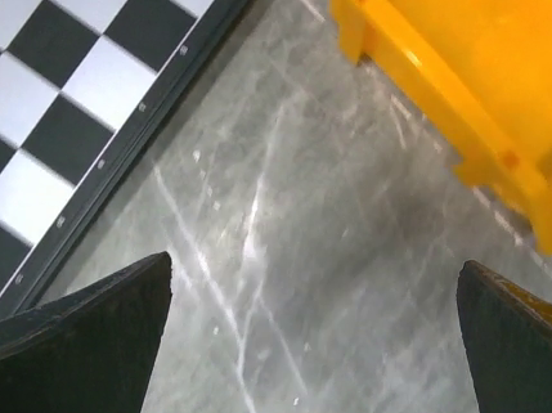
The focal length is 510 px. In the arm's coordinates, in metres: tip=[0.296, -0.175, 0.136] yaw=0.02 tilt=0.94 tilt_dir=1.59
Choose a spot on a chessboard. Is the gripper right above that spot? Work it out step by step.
Chessboard: at (75, 12)
Spot straight below the gripper: (321, 256)
Error right in the picture ≈ -0.127 m
Error up in the picture ≈ 0.122 m
Picture right, in the arm's axes = (cos(yaw), sin(yaw)) = (cos(0.02), sin(0.02)) = (1.000, 0.020)
Picture up, in the arm's axes = (-sin(yaw), cos(yaw)) = (-0.020, 1.000)
Move = error right · picture right + error up · picture up = -0.127 · (1.000, 0.020) + 0.122 · (-0.020, 1.000) = (-0.129, 0.119) m
Target = tip + move = (0.296, -0.175) + (-0.129, 0.119) = (0.167, -0.056) m
Distance to move = √((-0.129)² + 0.119²) = 0.176 m
Lined up (within 0.02 m)? 0.176 ≥ 0.02, so no
